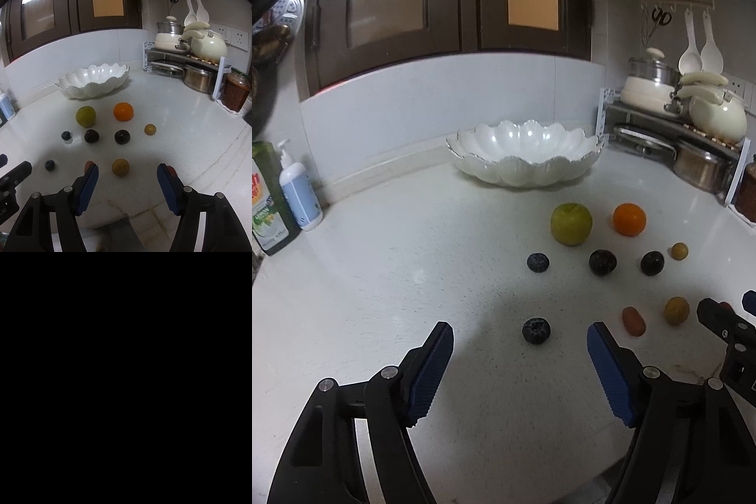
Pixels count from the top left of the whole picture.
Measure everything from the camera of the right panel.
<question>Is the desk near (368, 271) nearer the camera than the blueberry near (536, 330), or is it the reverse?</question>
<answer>The blueberry.</answer>
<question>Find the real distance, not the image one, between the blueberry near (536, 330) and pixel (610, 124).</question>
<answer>About 63.0cm.</answer>
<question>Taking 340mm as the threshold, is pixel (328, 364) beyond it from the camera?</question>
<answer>No.</answer>
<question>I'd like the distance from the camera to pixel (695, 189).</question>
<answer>About 39.9cm.</answer>
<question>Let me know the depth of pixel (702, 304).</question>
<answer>About 11.7cm.</answer>
